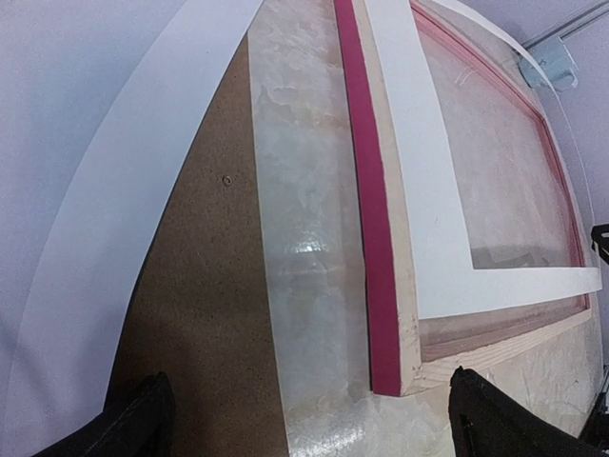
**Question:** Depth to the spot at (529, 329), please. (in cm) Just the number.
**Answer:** 21.6

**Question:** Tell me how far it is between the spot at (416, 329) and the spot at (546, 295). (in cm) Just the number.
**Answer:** 16.4

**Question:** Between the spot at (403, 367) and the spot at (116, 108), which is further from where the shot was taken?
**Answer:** spot at (403, 367)

